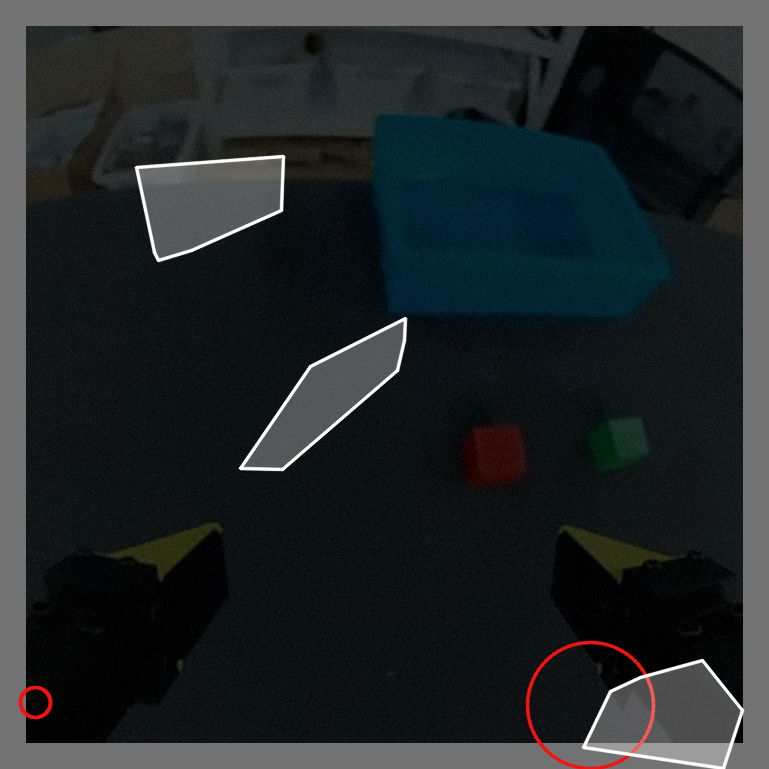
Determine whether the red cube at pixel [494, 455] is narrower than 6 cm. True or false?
true
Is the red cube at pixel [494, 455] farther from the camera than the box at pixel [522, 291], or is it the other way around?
the box
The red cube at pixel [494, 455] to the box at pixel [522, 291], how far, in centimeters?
about 12.6 cm
